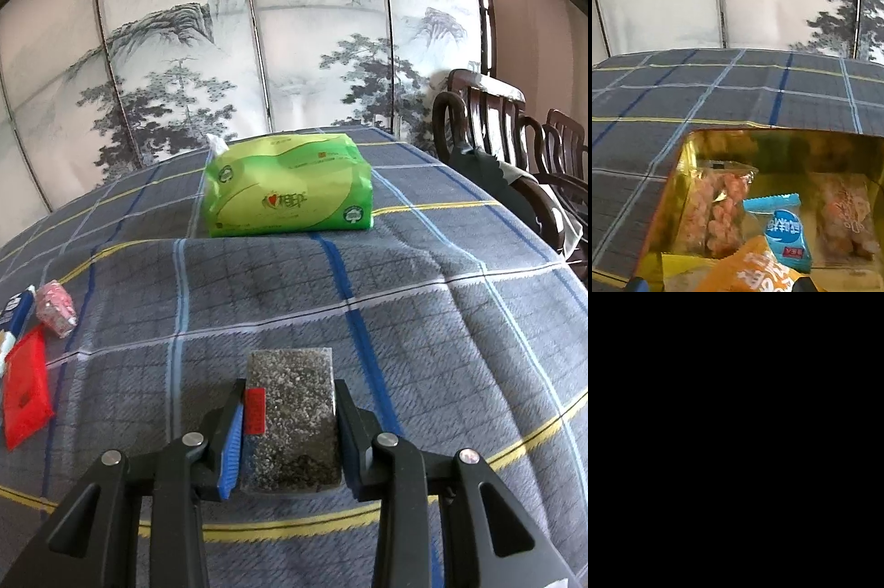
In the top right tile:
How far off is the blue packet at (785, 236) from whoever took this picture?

17.9 cm

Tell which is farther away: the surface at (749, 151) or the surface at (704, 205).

the surface at (749, 151)

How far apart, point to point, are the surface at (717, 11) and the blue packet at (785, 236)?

104.4 cm

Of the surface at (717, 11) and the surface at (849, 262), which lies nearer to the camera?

the surface at (849, 262)

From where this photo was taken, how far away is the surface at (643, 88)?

46.8 cm

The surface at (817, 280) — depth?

17.4 cm

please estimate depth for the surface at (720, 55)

59.3 cm

